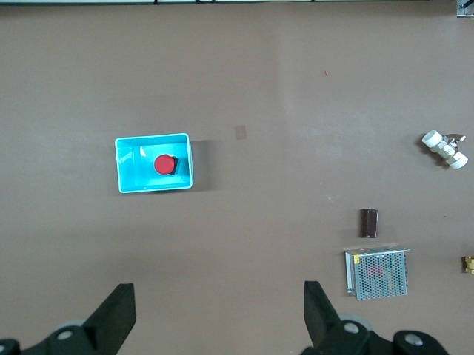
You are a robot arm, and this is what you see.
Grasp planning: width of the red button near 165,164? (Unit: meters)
~0.040 meters
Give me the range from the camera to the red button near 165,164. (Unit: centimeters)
~55.1 centimeters
